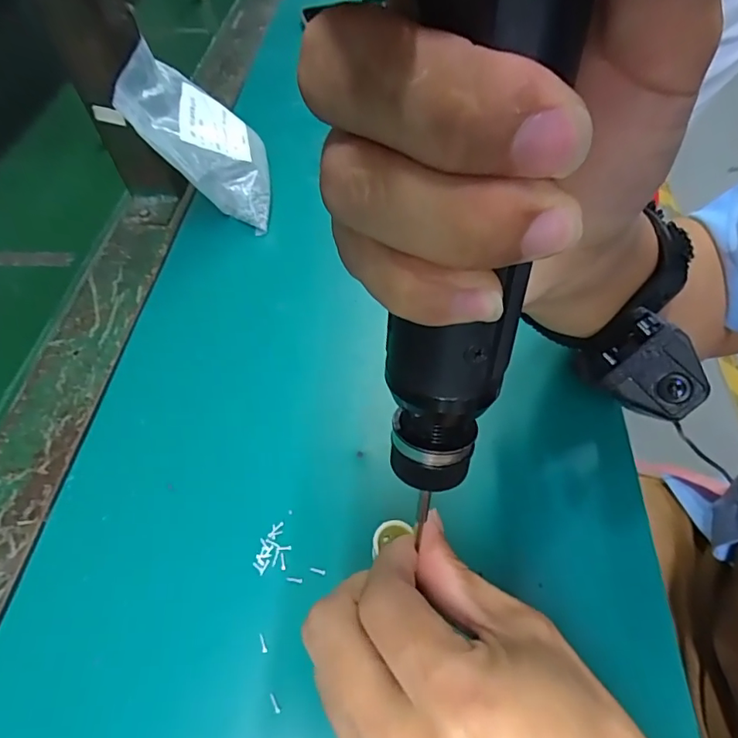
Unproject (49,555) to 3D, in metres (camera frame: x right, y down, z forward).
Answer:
(-0.158, 0.092, 0.256)

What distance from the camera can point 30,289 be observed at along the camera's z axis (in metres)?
0.380

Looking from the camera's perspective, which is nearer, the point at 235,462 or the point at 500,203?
the point at 500,203

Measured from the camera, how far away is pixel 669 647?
224 millimetres

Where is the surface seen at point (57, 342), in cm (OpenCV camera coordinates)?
(-20.1, -1.7, 33.4)

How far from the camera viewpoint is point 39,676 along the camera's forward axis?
0.737 ft

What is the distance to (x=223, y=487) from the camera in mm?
280

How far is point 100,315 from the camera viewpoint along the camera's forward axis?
347 mm

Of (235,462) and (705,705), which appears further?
(705,705)

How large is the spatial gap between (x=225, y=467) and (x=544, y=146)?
24.5 cm

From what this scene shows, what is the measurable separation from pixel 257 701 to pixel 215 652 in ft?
0.093

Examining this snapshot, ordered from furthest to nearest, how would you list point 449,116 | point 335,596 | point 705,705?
point 705,705
point 335,596
point 449,116

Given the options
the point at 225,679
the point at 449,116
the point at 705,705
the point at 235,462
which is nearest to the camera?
the point at 449,116

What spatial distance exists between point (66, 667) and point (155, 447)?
0.361ft

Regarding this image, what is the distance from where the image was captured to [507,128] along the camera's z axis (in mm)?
86

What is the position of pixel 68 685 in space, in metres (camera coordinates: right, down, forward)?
(-0.130, 0.137, 0.223)

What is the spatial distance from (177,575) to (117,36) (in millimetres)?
329

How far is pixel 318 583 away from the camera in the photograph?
24.7 centimetres

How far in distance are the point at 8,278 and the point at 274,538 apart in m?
0.301

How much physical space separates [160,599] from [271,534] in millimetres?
58

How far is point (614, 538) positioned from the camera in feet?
0.837

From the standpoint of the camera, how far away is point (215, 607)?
243 mm

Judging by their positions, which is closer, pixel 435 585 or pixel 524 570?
pixel 435 585
